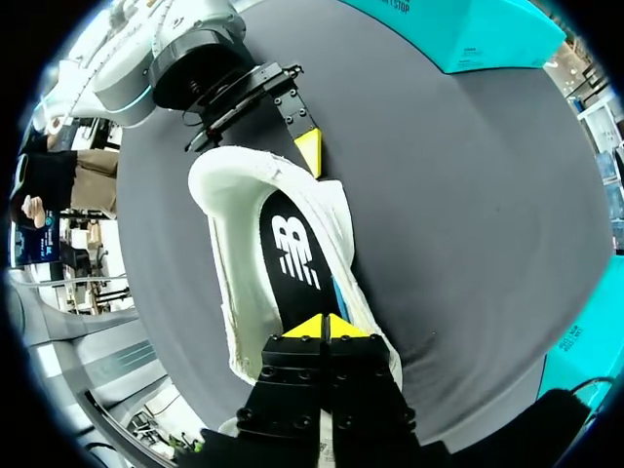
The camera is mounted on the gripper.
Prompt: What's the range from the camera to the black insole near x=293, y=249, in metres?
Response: 0.147 metres

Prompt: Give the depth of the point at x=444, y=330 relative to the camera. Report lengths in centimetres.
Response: 16.3 centimetres

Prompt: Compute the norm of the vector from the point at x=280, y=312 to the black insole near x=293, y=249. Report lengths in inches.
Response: 2.0 inches

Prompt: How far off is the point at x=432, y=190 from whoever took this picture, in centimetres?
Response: 16.4 centimetres

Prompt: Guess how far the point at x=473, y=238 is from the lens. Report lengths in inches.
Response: 6.2 inches

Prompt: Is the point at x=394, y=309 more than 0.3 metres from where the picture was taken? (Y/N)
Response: N

